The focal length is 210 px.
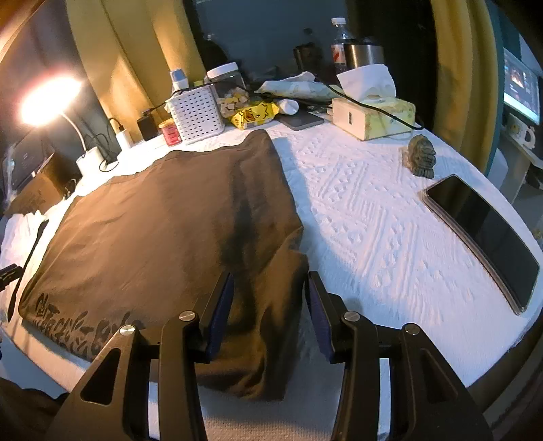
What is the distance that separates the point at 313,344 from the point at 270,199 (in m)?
0.136

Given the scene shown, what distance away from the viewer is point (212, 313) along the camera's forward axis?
3.13 inches

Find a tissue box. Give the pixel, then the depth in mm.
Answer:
(374,117), 241 mm

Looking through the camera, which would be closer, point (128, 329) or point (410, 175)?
point (128, 329)

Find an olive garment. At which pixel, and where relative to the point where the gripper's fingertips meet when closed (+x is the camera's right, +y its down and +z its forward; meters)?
(163, 238), offset (-0.108, -0.020, 0.062)

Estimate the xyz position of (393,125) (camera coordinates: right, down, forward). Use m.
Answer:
(0.188, -0.148, 0.254)

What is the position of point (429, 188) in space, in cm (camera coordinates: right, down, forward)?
(16.4, -3.4, 16.7)

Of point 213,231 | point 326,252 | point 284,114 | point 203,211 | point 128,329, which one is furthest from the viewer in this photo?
point 284,114

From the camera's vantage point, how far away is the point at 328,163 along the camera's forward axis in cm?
24.5

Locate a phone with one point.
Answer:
(485, 234)

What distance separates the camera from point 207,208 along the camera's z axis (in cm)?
21.0

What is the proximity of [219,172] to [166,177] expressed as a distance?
0.314 feet

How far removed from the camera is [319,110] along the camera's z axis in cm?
39.1

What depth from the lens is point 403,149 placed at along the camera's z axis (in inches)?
9.49

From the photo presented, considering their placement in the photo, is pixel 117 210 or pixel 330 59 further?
pixel 330 59

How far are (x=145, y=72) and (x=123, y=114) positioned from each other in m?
0.134

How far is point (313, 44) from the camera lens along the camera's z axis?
1.712 feet

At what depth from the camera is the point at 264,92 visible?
36.1 cm

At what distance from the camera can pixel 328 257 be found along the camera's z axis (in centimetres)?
15.6

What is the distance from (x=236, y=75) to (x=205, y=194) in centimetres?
28.7
